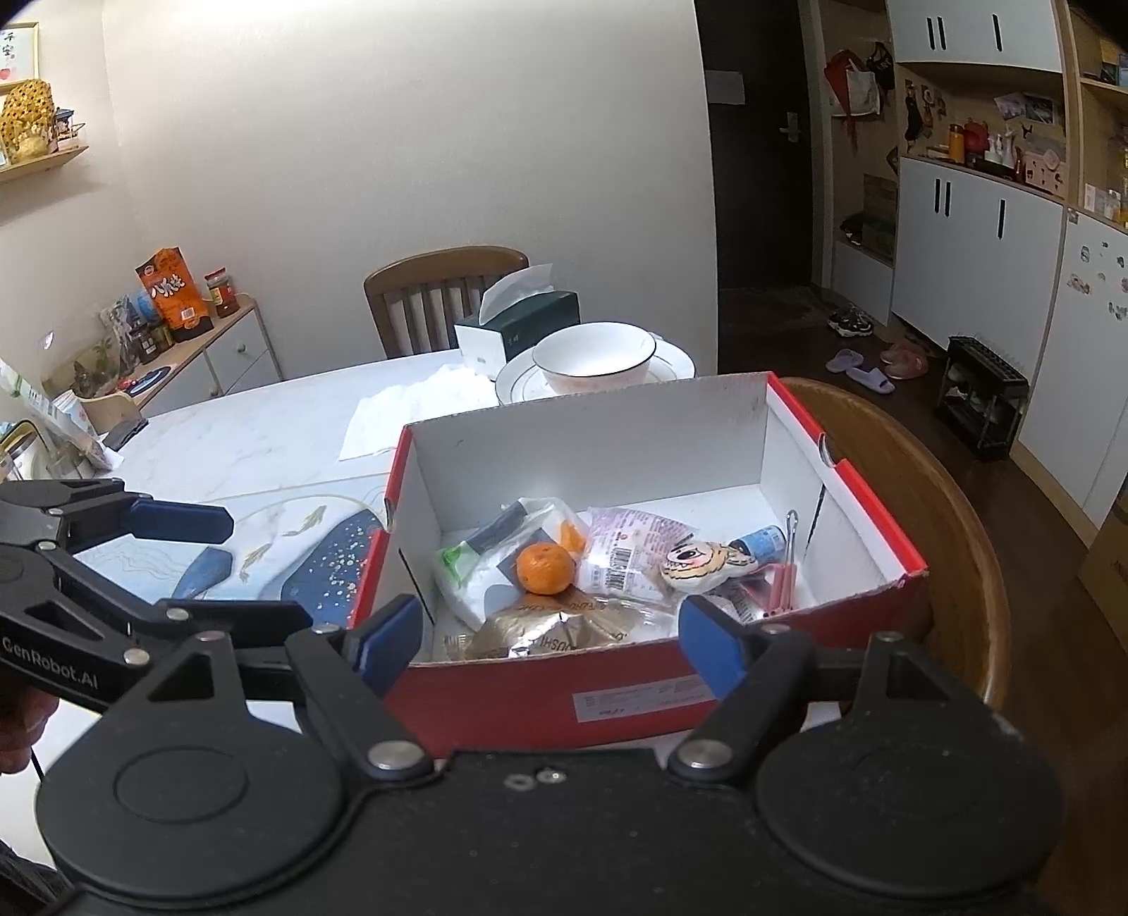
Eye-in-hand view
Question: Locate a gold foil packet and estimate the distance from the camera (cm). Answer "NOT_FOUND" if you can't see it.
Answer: (x=557, y=630), 28.4cm

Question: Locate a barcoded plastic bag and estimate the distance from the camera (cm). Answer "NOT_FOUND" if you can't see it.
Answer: (x=627, y=549), 32.7cm

